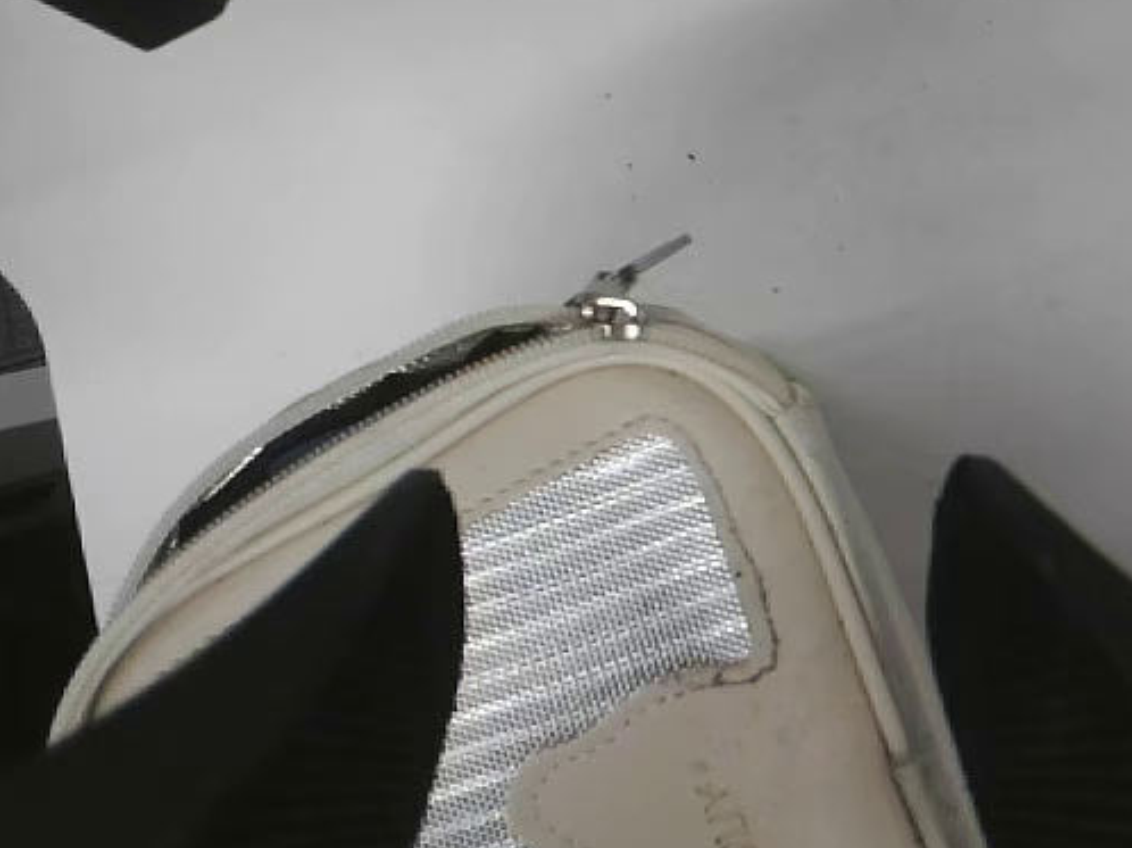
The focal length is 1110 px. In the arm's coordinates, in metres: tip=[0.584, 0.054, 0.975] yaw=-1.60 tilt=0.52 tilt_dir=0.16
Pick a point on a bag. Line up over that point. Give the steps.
Bag: pixel (696, 728)
Spot straight below the gripper: (729, 514)
Gap right in the picture ~ -0.005 m
Gap up in the picture ~ -0.033 m
Picture right, in the arm's axes = (cos(yaw), sin(yaw)) = (cos(-1.60), sin(-1.60)) = (-0.029, -1.000)
Picture up, in the arm's axes = (-sin(yaw), cos(yaw)) = (1.000, -0.029)
Move = gap right * picture right + gap up * picture up = -0.005 * (-0.029, -1.000) + (-0.033) * (1.000, -0.029) = (-0.033, 0.006) m
Target = tip + move = (0.584, 0.054) + (-0.033, 0.006) = (0.551, 0.060) m
Distance to move = sqrt((-0.033)**2 + 0.006**2) = 0.034 m
Lined up before moving (within 0.02 m)? 0.034 >= 0.02, so no
